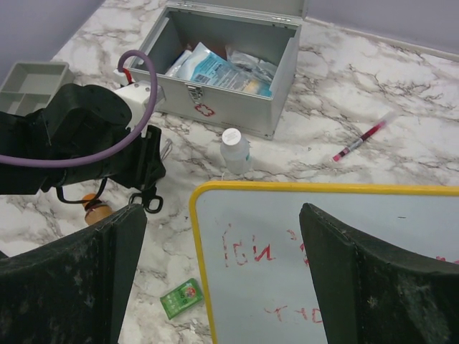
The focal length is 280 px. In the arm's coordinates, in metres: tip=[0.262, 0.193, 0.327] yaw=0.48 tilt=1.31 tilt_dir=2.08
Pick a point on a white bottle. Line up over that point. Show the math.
White bottle: pixel (234, 150)
Going straight down, the gripper lands at: (243, 252)
Gap right in the image ≈ -0.018 m
Gap up in the image ≈ 0.165 m
Image right, in the arm's axes = (cos(yaw), sin(yaw)) = (cos(0.48), sin(0.48)) = (0.887, 0.462)
Image up, in the arm's axes = (-sin(yaw), cos(yaw)) = (-0.462, 0.887)
Move = gap right * image right + gap up * image up = -0.018 * (0.887, 0.462) + 0.165 * (-0.462, 0.887) = (-0.092, 0.138) m
New position = tip + move = (0.262, 0.193) + (-0.092, 0.138) = (0.170, 0.331) m
Distance to move = sqrt((-0.092)^2 + 0.138^2) = 0.166 m
Lined up to begin with (within 0.02 m)? 0.166 >= 0.02, so no
